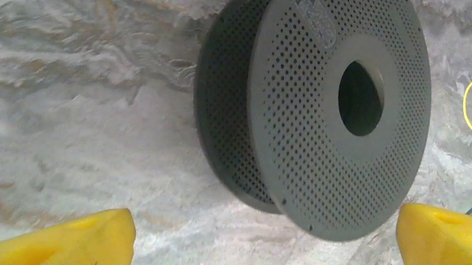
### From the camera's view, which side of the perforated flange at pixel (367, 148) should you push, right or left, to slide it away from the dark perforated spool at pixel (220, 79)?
left

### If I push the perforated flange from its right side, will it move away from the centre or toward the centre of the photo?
toward the centre

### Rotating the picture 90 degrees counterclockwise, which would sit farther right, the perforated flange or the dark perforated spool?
the perforated flange

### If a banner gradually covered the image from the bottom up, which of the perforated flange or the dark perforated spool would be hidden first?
the perforated flange

